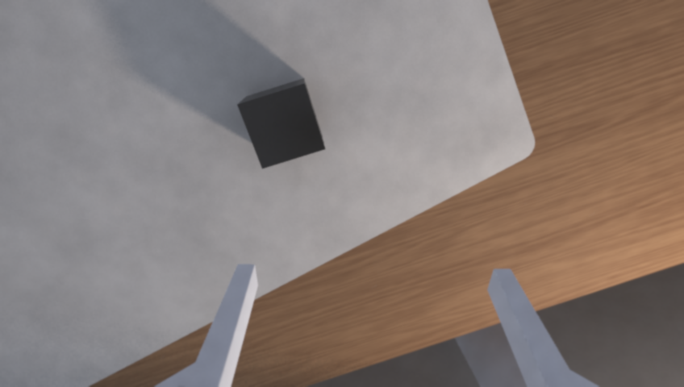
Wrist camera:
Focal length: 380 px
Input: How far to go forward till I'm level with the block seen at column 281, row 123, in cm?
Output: 12.8 cm
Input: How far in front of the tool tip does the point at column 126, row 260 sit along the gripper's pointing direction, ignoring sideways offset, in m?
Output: 0.131 m
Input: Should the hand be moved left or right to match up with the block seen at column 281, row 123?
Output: Left
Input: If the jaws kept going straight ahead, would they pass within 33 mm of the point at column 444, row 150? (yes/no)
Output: No
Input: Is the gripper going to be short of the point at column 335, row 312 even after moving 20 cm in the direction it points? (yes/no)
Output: No
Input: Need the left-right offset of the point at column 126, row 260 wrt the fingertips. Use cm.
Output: Left by 17.9 cm
